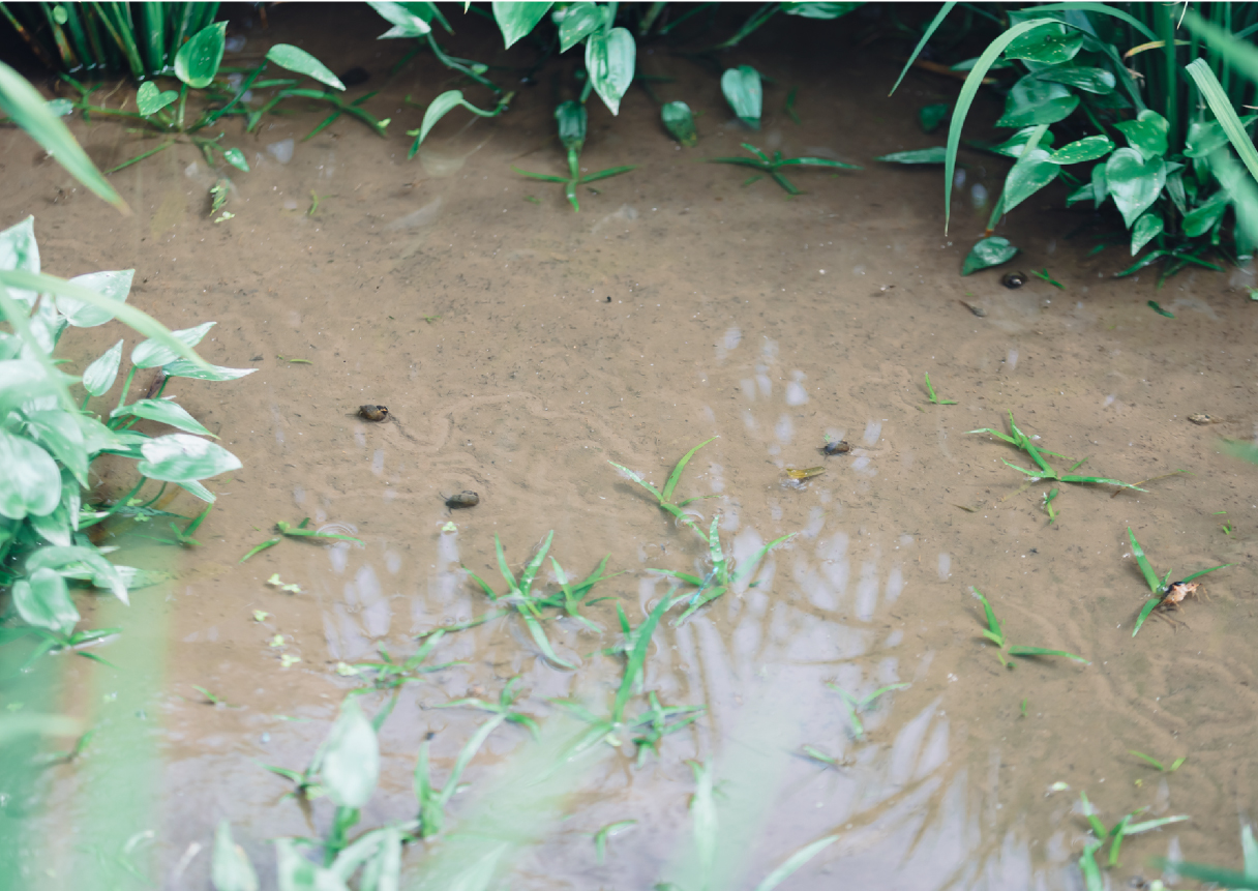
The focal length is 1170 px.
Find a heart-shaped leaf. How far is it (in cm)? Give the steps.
Position in the image: (185, 458)
Opposite edges: (141, 461), (239, 459)
Span in pixels = sqrt((239 - 141)^2 + (461 - 459)^2) = 98 px
Actual span: about 6.3 cm
Distance = focal length * actual span / span in pixels = 1170 * 6.3 / 98 = 75.2 cm
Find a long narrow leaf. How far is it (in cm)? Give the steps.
Position in the image: (968, 99)
Opposite edges: (944, 231), (1022, 22)
Span in pixels = sqrt((1022 - 944)^2 + (231 - 22)^2) = 223 px
Actual span: about 16.1 cm
Distance = focal length * actual span / span in pixels = 1170 * 16.1 / 223 = 84.5 cm
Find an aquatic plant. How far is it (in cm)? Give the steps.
Position in the image: (1158, 583)
Opposite edges: (1146, 583), (1234, 564)
Span in pixels = sqrt((1234 - 1146)^2 + (583 - 564)^2) = 90 px
Actual span: about 6.1 cm
Distance = focal length * actual span / span in pixels = 1170 * 6.1 / 90 = 79.3 cm
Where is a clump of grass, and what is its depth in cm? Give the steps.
Position in the image: (779, 165)
Opposite edges: (708, 158), (860, 169)
Span in pixels = sqrt((860 - 708)^2 + (169 - 158)^2) = 152 px
Actual span: about 14.6 cm
Distance = focal length * actual span / span in pixels = 1170 * 14.6 / 152 = 112.4 cm
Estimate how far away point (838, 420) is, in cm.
90.5
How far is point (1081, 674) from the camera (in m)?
0.76
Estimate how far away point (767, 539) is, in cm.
83.1
